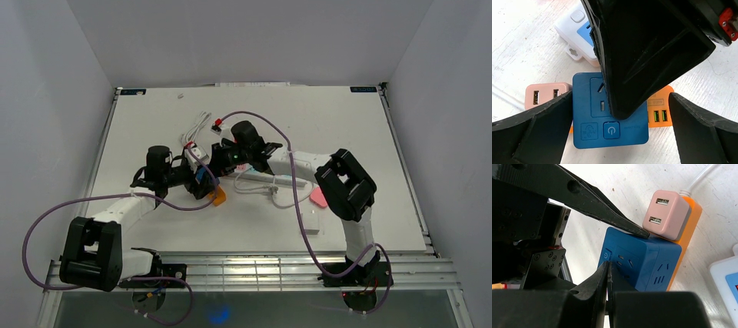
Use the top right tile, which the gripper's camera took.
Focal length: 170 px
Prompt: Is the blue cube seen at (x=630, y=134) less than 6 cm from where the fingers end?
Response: yes

